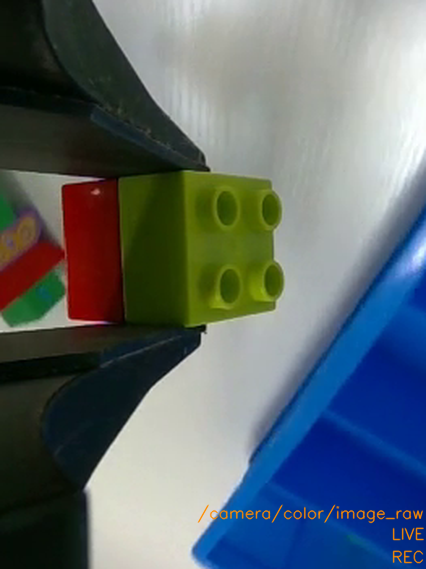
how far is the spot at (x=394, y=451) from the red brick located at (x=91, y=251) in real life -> roughly 20.8 centimeters
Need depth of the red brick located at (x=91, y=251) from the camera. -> About 14.0 centimeters from the camera.
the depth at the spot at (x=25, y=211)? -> The spot at (x=25, y=211) sits about 41.6 centimeters away.
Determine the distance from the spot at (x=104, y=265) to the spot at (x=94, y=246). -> I get 0.5 centimeters.
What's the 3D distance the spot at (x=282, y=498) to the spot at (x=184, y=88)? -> 28.0 centimeters
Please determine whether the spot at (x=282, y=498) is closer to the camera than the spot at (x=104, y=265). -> Nope.
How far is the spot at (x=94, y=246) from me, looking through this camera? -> 13.9 centimeters, roughly.
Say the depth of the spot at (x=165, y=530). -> I'd say 59.6 centimeters.
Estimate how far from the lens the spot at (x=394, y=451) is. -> I'd say 29.3 centimeters.
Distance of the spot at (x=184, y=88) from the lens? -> Around 31.4 centimeters.
